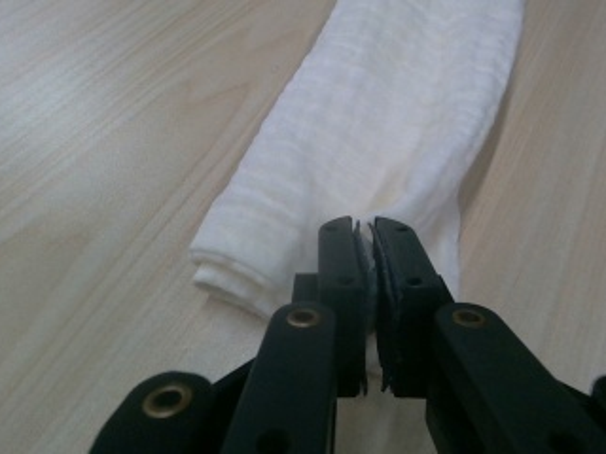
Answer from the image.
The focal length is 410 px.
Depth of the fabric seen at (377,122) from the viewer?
0.142 m
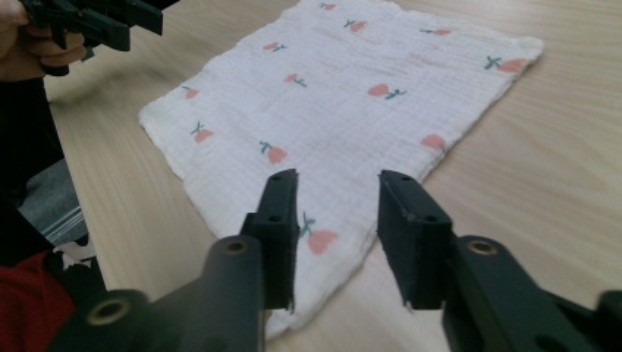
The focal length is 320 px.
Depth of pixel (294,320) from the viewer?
0.158 m
